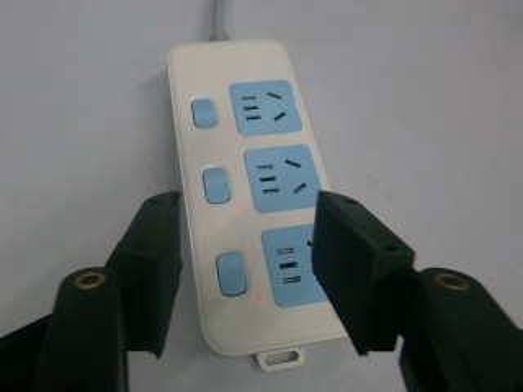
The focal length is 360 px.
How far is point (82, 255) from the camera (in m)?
0.178
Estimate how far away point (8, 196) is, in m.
0.189
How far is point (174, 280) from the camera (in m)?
0.091
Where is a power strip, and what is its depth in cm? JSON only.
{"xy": [250, 162], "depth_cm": 17.4}
